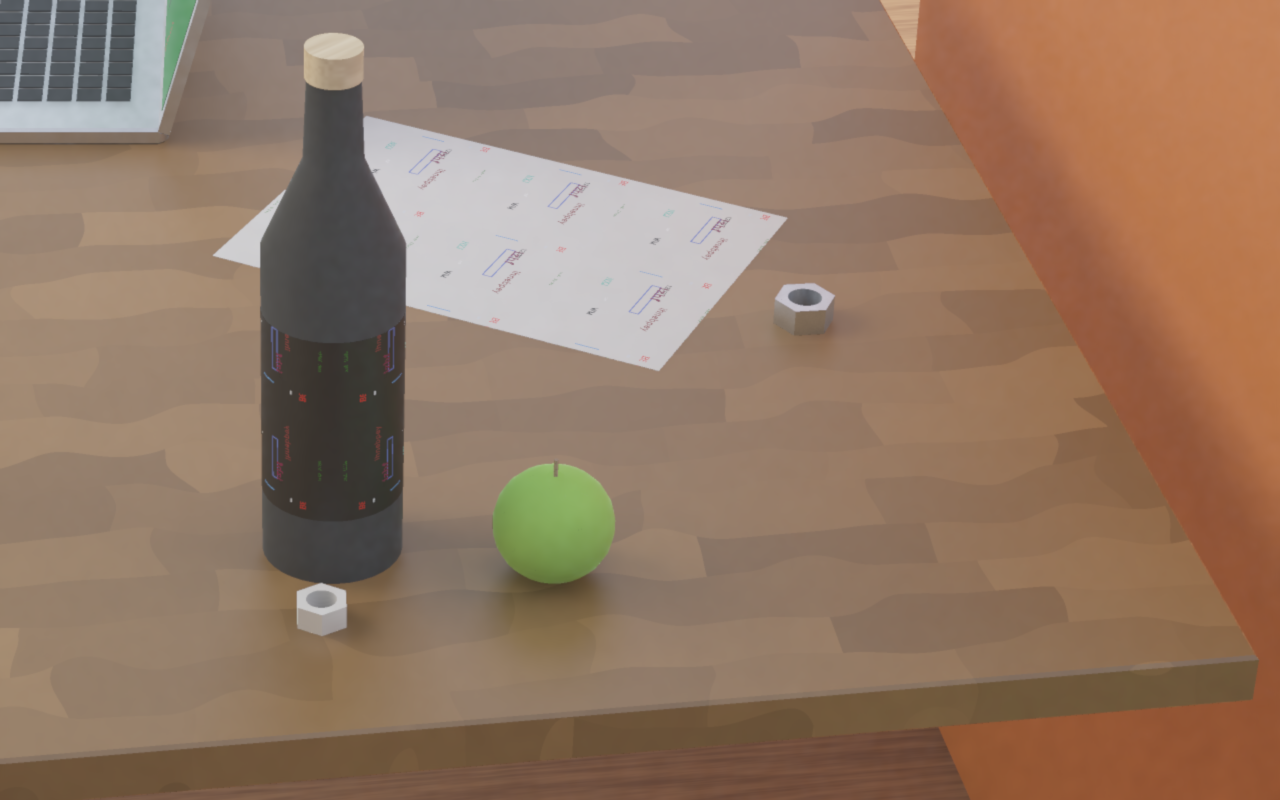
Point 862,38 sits 9 feet from the camera.
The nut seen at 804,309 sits 7 feet from the camera.
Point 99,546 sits 7 feet from the camera.
